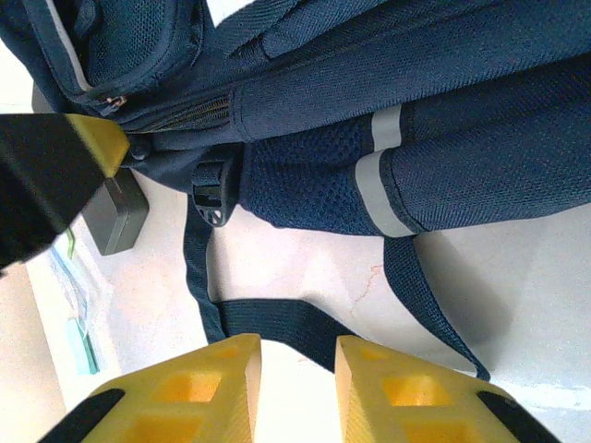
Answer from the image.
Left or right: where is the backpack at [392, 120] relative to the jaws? Right.
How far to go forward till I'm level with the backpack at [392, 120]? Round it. 0.06 metres.
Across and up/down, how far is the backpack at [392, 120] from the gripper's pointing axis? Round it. 0.03 metres to the right, then 0.05 metres up.
